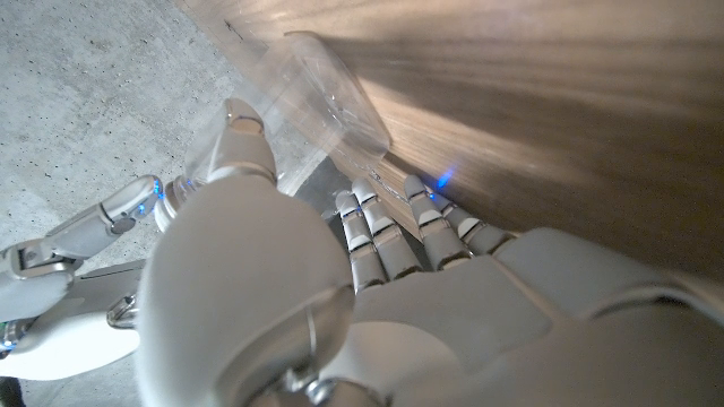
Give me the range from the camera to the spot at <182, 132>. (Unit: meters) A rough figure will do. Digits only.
0.89
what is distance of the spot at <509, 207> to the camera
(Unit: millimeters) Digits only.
117
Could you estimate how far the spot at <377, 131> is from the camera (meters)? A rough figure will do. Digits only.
0.15
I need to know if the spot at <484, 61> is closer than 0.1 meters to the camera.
Yep
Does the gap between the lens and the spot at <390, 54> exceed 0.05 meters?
Yep
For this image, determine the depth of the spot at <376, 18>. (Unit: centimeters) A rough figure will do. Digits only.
9
